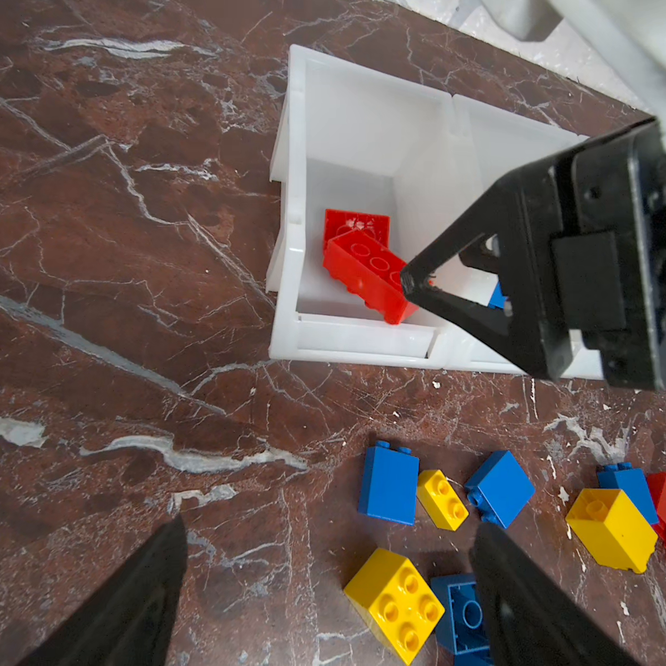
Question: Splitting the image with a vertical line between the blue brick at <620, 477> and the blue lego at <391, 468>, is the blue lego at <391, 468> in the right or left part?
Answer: Left

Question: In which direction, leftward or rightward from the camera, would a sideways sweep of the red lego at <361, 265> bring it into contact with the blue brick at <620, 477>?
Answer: Rightward

